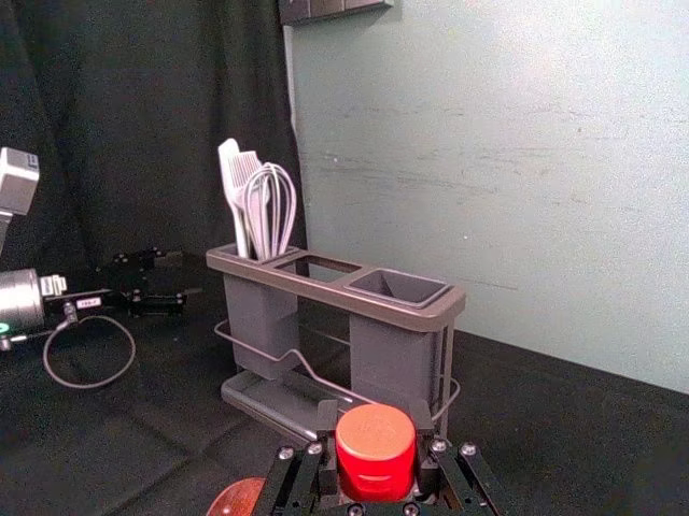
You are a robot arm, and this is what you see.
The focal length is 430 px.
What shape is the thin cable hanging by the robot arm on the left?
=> It curves round into a loop, roughly a circle.
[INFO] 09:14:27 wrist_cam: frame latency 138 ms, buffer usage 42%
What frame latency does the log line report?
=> 138 ms
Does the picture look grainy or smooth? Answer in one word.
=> Grainy
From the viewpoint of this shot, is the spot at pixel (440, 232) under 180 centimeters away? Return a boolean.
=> True
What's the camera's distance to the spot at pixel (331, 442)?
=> 14.1 centimeters.
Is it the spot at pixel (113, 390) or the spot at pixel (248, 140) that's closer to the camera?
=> The spot at pixel (113, 390).
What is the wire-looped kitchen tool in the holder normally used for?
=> Whisking or beating food
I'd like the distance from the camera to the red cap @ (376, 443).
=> 13.4 centimeters.
